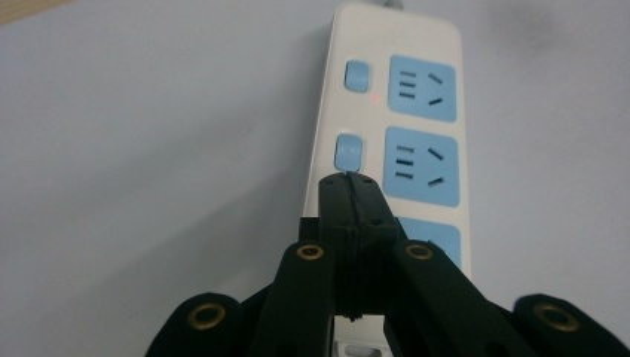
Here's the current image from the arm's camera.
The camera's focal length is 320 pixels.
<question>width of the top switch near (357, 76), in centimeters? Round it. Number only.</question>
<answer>1</answer>
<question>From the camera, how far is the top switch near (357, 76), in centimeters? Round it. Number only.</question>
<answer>15</answer>
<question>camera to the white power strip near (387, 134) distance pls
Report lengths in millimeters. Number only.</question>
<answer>145</answer>
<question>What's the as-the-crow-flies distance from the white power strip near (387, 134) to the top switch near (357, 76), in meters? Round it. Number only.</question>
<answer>0.03</answer>
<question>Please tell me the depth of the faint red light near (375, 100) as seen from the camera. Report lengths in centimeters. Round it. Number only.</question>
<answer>15</answer>
